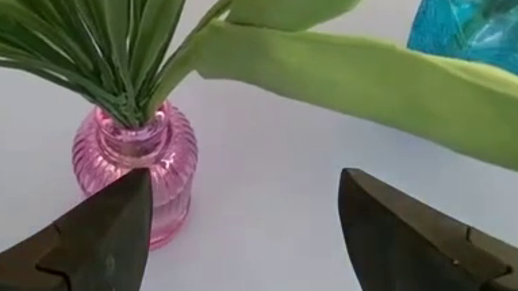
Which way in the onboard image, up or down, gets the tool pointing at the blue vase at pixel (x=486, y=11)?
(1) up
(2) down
1
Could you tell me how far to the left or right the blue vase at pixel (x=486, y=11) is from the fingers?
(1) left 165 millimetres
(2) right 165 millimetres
2
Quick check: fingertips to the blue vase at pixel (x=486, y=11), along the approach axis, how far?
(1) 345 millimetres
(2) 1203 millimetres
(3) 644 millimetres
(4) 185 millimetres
4
